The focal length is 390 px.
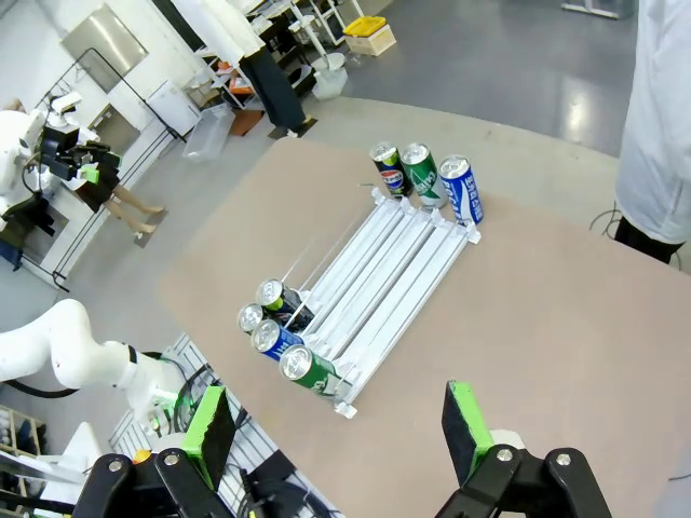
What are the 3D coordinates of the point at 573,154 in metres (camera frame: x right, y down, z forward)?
(1.115, -0.561, 1.650)

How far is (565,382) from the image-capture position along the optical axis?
1.571ft

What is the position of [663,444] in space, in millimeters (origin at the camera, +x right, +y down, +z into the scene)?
(426, 235, 363)

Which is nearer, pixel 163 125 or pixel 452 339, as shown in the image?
pixel 452 339

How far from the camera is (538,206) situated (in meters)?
1.614

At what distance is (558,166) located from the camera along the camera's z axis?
1660 mm

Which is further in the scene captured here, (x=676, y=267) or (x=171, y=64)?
(x=171, y=64)

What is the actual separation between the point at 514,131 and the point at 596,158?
18.99 inches

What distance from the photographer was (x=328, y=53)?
324.8 cm

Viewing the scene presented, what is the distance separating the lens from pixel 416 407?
56.2 centimetres

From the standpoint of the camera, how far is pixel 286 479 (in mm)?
731

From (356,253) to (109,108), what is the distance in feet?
12.711

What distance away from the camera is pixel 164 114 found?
3.397m

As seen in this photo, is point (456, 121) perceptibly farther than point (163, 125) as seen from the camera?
No

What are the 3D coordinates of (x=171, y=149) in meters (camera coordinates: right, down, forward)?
(-1.876, -1.282, 3.791)

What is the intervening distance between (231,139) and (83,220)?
2031mm

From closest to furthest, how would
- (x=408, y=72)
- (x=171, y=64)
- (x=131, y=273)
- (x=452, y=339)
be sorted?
(x=452, y=339) → (x=408, y=72) → (x=131, y=273) → (x=171, y=64)

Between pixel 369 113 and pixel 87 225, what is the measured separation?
10.741 feet

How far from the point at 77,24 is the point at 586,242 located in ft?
14.469

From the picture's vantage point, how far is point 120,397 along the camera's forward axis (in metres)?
2.175

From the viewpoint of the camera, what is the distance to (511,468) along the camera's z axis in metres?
0.099

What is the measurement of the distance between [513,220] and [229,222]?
716 mm

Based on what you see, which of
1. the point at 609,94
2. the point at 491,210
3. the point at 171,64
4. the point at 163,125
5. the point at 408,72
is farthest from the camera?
the point at 163,125
